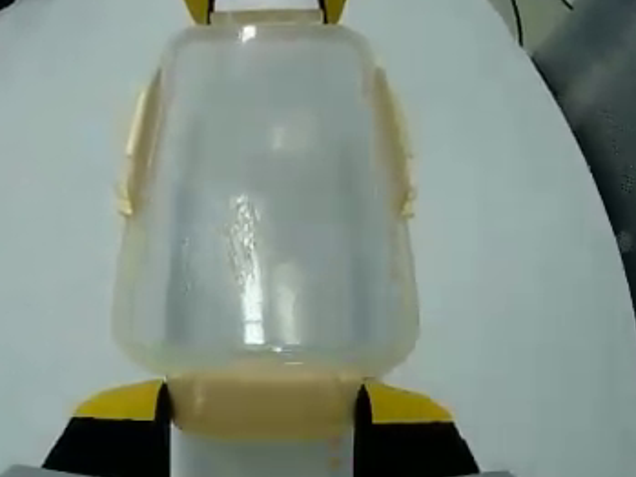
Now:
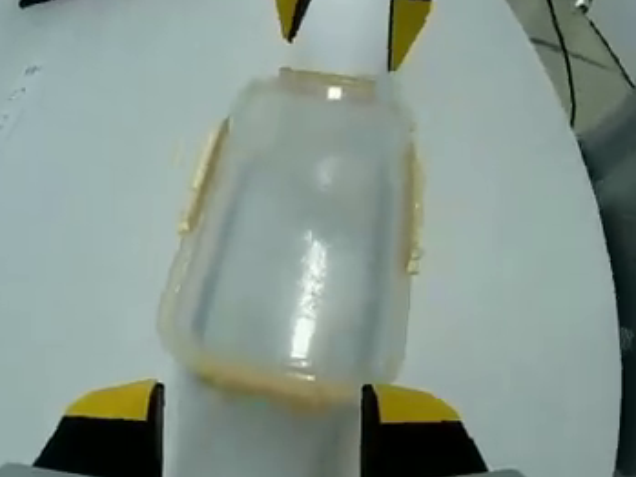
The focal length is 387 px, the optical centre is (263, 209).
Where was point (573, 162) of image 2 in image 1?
[532, 81]
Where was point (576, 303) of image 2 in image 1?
[569, 221]
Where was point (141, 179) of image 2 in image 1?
[83, 183]
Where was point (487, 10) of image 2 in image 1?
out of view
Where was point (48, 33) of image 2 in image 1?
out of view
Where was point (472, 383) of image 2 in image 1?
[481, 325]
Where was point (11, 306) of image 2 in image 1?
out of view
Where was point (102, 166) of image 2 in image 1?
[42, 179]
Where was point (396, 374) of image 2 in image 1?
[398, 333]
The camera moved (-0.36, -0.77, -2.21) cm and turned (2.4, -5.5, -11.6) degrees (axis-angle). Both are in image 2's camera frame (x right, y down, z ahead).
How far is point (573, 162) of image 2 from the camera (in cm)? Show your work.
Match in image 1: (532, 81)
Lens distortion: too large to triangulate
Depth ≈ 27.5 cm
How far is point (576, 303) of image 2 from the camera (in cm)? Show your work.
Match in image 1: (569, 221)
Lens distortion: too large to triangulate
Depth ≈ 21.1 cm
